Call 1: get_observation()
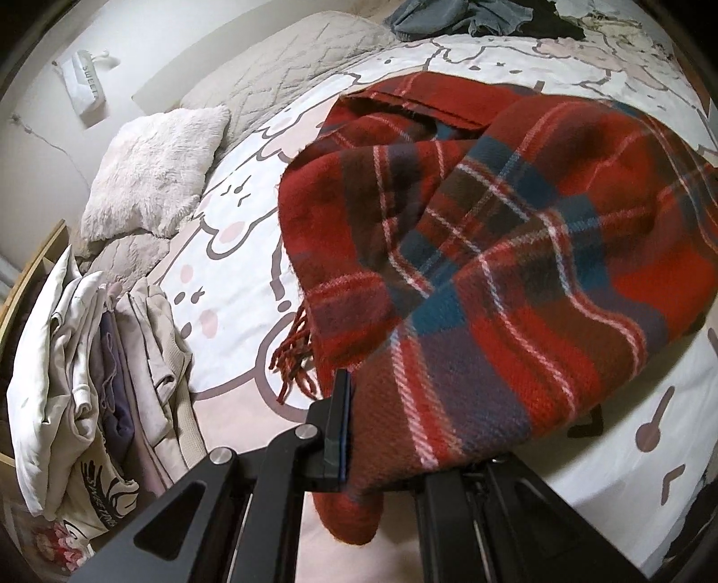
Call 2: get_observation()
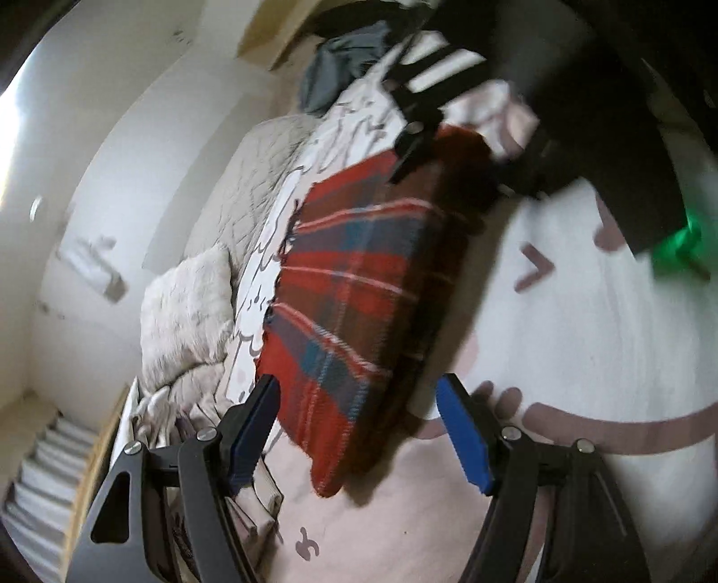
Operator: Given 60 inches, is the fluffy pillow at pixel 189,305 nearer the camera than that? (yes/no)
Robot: yes
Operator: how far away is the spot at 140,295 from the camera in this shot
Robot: 39.1 inches
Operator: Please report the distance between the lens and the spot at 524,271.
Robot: 4.9 inches
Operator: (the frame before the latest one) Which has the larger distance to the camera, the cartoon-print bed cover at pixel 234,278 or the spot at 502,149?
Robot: the cartoon-print bed cover at pixel 234,278
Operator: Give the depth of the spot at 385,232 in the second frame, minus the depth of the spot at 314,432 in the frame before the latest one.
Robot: 3.3 inches
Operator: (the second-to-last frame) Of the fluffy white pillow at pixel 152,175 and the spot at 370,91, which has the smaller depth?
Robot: the spot at 370,91
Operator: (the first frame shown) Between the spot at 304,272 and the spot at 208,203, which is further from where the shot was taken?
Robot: the spot at 208,203
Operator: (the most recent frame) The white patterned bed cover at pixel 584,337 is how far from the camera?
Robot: 3.4 inches
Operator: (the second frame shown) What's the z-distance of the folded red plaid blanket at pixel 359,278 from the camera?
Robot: 6.7 inches
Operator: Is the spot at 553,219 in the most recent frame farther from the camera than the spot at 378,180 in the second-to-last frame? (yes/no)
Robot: no
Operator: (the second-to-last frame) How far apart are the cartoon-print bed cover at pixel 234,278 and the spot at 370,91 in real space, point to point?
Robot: 10.2 inches
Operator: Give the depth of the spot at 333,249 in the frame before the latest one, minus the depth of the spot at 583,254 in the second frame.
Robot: 3.4 inches
